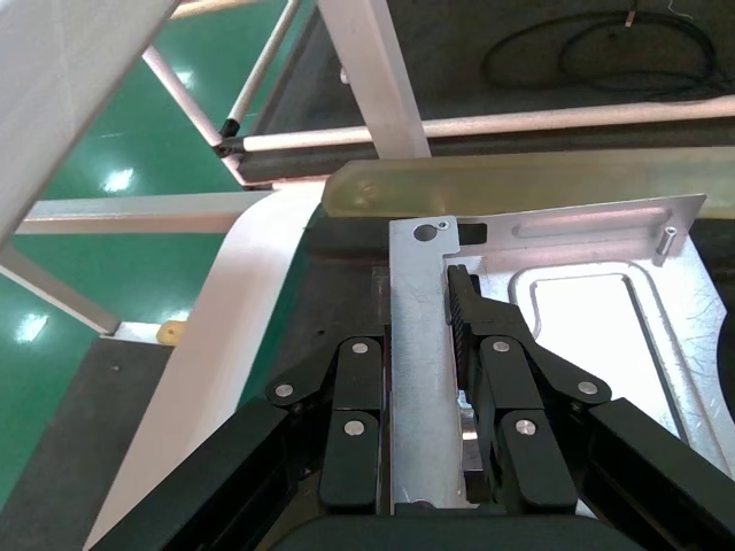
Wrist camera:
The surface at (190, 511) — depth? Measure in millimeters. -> 78 millimeters
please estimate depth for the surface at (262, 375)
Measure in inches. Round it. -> 9 inches
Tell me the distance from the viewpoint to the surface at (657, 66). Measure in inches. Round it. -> 33 inches
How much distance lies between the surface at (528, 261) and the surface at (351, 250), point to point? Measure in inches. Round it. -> 4 inches
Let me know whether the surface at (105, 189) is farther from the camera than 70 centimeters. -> yep
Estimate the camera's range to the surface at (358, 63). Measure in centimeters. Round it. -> 31 centimeters
